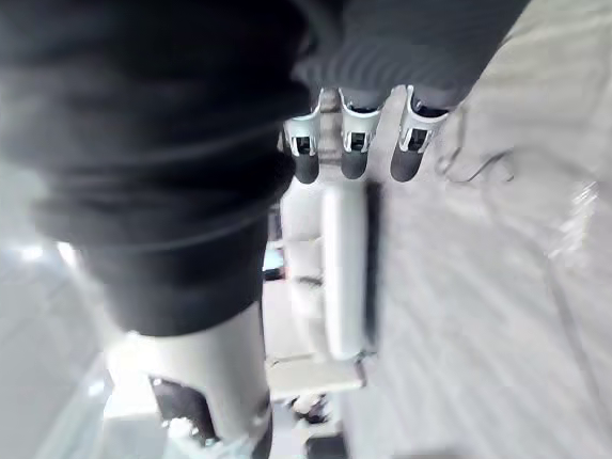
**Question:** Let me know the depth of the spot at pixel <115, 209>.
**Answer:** 2.5 inches.

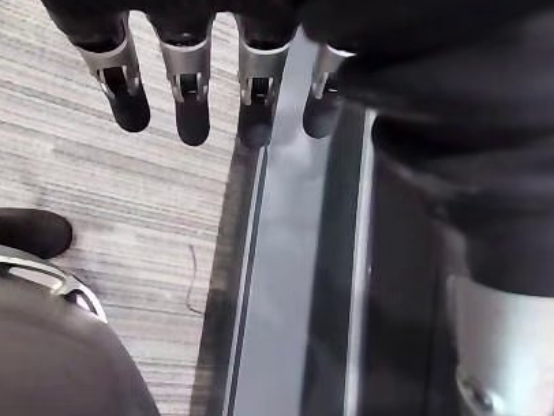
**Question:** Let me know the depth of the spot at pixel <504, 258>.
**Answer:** 2.8 inches.

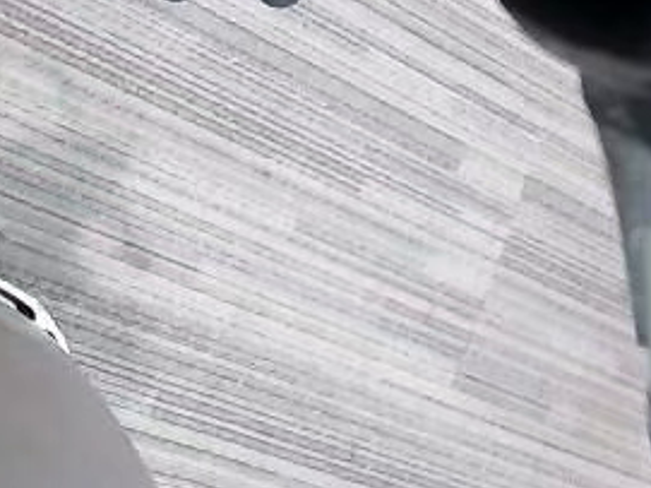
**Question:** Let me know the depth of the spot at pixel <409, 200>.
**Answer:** 27.1 inches.

